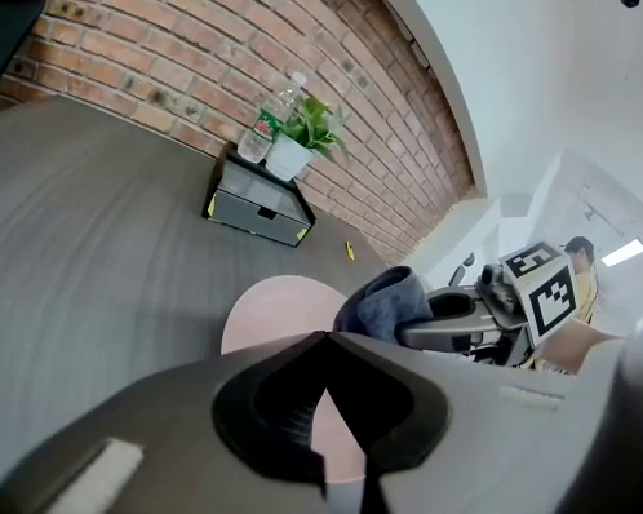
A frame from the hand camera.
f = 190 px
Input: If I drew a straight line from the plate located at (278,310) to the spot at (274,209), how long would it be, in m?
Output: 0.181 meters
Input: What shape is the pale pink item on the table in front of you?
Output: Round
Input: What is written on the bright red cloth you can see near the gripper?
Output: The cloth near the gripper is dark blue-grey, not bright red, and no writing is visible on it.
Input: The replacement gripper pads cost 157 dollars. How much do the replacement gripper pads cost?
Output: 157 dollars
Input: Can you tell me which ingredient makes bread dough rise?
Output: Yeast
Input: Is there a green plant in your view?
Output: Yes, there is.
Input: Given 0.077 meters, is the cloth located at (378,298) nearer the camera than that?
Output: nope
